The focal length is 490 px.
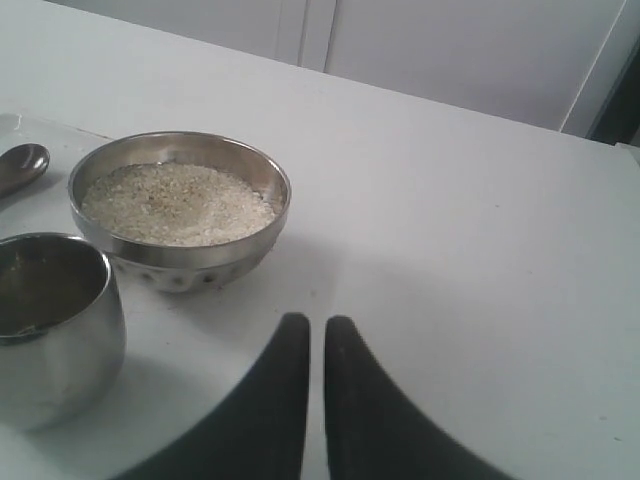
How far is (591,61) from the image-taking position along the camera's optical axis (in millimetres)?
1022

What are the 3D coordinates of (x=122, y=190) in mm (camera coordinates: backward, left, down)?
(-346, 137, -19)

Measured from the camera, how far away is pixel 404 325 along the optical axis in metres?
0.37

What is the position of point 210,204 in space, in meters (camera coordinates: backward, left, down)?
(-0.362, 0.080, -0.010)

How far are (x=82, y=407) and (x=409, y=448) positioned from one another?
0.26m

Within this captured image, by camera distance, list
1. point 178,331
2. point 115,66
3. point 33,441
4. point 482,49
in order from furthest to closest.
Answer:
1. point 482,49
2. point 115,66
3. point 178,331
4. point 33,441

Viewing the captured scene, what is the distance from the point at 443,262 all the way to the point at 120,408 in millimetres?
279

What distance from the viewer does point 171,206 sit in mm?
352

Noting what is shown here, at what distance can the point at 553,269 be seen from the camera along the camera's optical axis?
450 millimetres

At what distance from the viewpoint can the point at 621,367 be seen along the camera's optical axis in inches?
14.40

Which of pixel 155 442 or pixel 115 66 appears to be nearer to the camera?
pixel 155 442

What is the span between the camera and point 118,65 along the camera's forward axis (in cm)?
67.5

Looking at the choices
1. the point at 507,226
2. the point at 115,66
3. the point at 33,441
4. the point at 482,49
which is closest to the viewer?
the point at 33,441

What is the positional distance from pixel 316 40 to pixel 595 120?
0.64m

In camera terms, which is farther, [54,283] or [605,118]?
[605,118]

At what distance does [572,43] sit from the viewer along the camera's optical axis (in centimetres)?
100.0

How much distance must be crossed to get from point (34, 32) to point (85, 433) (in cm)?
66.7

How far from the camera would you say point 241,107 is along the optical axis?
0.63m

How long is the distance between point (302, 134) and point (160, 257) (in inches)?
13.04

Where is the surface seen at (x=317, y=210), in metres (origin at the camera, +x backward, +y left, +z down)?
(-0.469, 0.001, -0.007)

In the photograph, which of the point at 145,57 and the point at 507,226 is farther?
the point at 145,57

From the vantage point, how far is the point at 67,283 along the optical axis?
280 millimetres

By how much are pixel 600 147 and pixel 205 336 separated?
627mm
